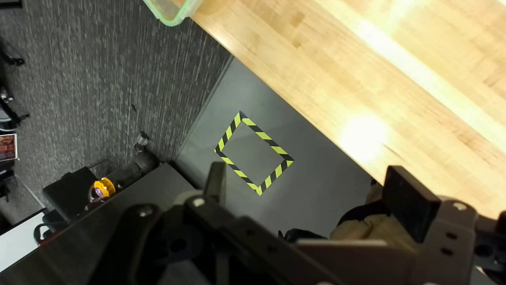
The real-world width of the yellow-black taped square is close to 1.7 ft.
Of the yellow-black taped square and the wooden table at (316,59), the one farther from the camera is the yellow-black taped square.
